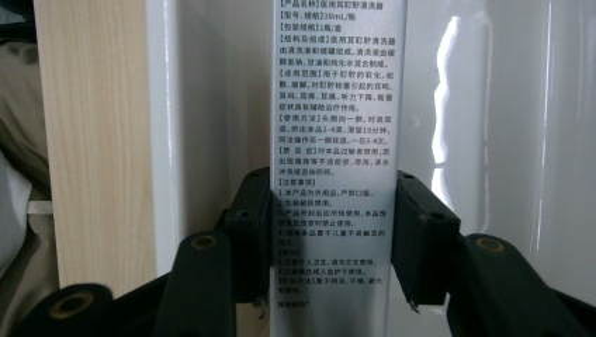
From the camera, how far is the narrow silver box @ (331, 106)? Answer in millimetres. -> 82
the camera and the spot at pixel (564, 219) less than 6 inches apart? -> nope
